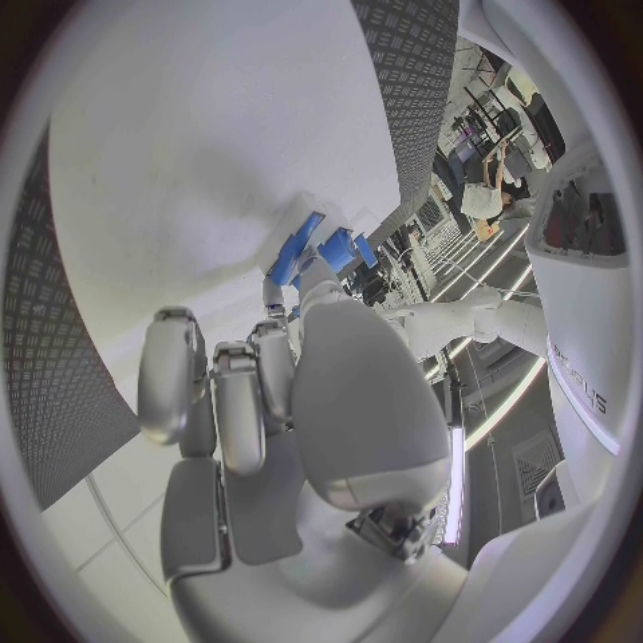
**Could you check which is nearer to the camera, the spot at (323,224) or the spot at (162,260)?**
spot at (162,260)

**Find the depth of the spot at (437,227). Use cm. Leave out the unit.**
200.9

**What distance separates the spot at (276,177) from the camera (cm)? Leave out the unit.**
7.7

**Could you check if the spot at (335,249) is closer to the camera than 8 cm? Reply YES or NO.**
NO.

**Does the spot at (453,373) or the spot at (456,442) sit farther from the camera?**
spot at (453,373)

